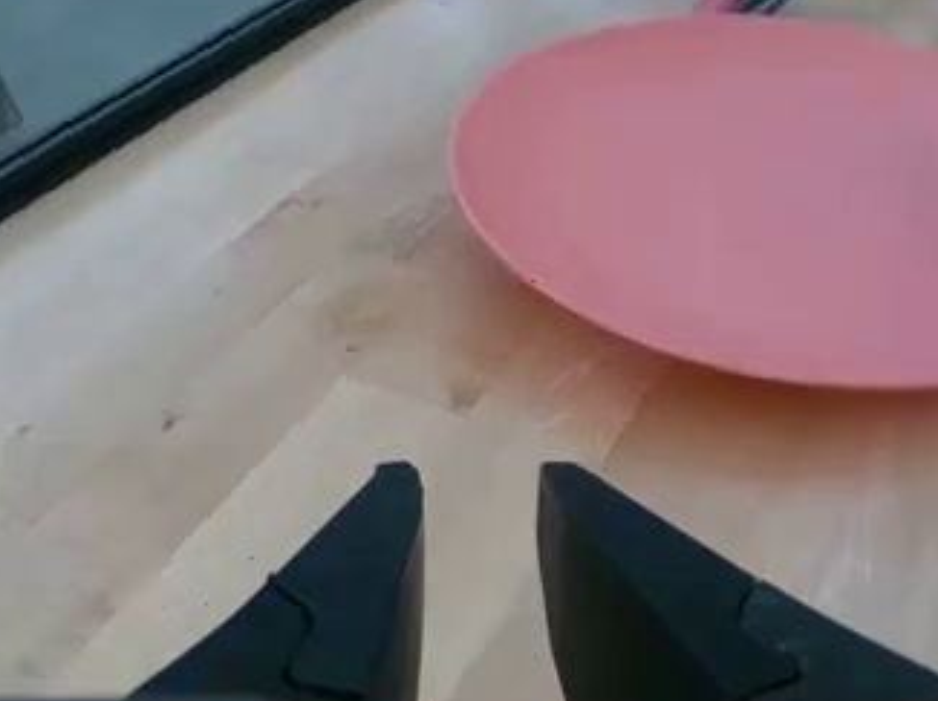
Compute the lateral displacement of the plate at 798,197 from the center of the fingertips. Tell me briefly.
Measured left/right from the fingertips, the plate at 798,197 sits 6.0 in right.
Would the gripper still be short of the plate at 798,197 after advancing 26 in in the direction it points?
no
